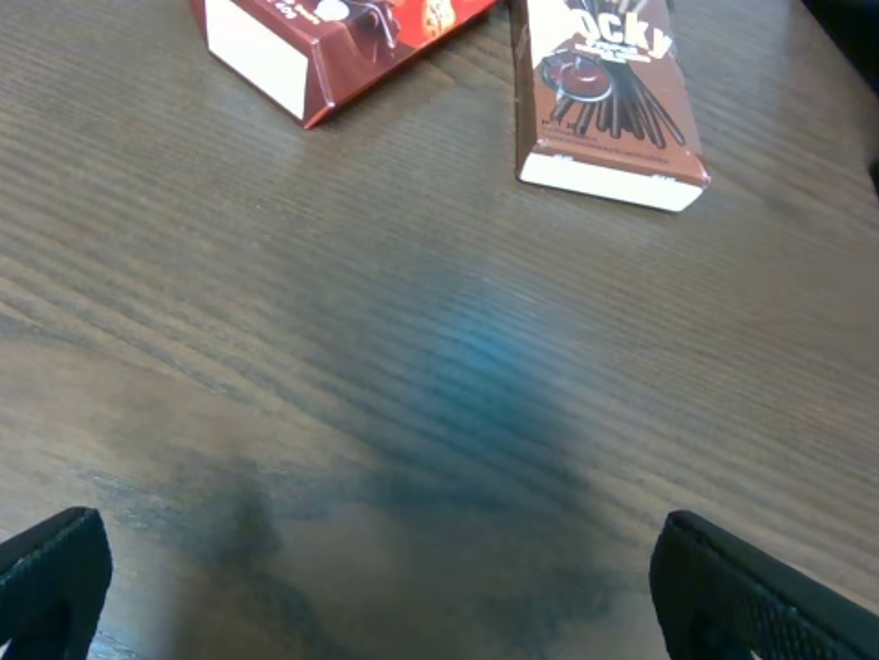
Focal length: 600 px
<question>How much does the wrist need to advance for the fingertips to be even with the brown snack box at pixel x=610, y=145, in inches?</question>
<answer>In the pointing direction, the distance still to close between the jaws and the brown snack box at pixel x=610, y=145 is 6.9 inches.</answer>
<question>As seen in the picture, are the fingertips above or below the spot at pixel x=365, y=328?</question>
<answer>In the picture, the fingertips are below the spot at pixel x=365, y=328.</answer>
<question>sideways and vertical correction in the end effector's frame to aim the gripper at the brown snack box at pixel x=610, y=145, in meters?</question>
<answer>The alignment correction needed for the brown snack box at pixel x=610, y=145 in the end effector's frame is 0.094 meters right and 0.034 meters up.</answer>
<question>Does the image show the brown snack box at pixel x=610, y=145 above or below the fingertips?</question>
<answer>The brown snack box at pixel x=610, y=145 appears above the fingertips in the image.</answer>
